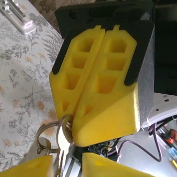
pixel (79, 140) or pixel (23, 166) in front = pixel (23, 166)
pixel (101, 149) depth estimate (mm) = 517
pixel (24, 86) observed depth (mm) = 442
